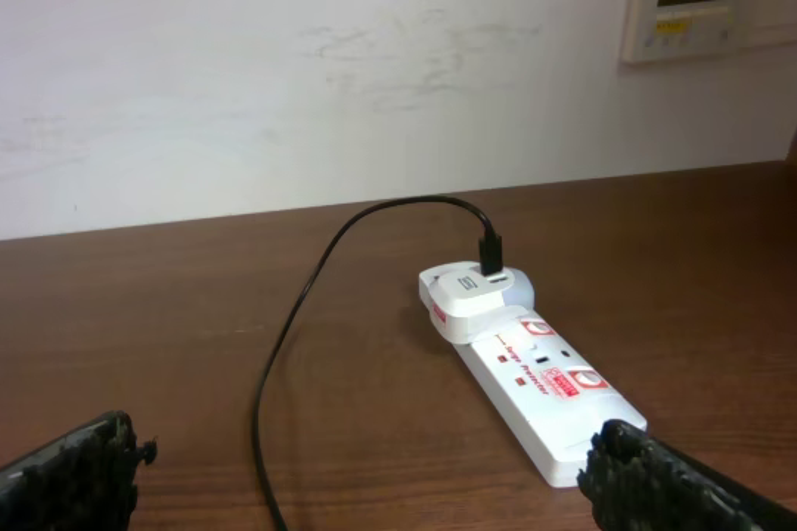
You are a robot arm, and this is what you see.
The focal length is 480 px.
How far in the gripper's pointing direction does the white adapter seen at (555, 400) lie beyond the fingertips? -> Approximately 15.0 cm
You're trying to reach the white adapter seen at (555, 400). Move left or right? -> Right
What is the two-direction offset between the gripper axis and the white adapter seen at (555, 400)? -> Right 10.8 cm, down 11.7 cm
